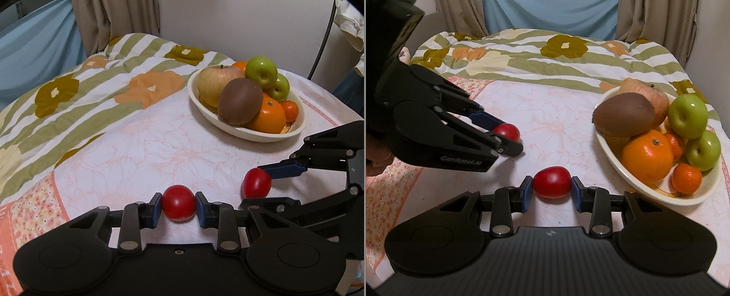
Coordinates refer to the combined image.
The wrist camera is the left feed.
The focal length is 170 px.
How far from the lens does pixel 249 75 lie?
0.205 m

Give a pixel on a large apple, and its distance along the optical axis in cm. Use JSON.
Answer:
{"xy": [217, 82], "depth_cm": 19.8}

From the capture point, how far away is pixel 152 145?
212 mm

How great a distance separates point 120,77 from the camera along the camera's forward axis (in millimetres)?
620

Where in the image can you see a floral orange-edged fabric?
(34,211)

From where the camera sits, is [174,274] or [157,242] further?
[157,242]

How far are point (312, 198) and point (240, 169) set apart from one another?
0.107 m

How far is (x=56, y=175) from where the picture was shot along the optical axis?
0.618 feet

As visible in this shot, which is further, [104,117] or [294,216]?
[104,117]

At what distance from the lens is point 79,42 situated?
0.870 meters

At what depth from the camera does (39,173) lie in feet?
1.354

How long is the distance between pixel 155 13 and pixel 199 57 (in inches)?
28.85

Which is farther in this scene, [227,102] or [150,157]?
[150,157]

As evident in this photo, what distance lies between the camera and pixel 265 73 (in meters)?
0.193

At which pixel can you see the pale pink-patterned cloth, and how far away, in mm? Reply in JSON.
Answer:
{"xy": [158, 145], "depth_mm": 211}

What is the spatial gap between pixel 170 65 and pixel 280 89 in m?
0.569

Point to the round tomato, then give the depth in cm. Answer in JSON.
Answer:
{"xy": [179, 205], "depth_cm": 13.6}

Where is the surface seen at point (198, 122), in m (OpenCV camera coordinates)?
(0.026, -0.052, 0.235)

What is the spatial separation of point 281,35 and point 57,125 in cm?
110.1

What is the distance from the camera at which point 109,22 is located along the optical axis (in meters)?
0.738

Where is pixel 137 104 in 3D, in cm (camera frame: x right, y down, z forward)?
(-14.0, -18.0, 54.0)
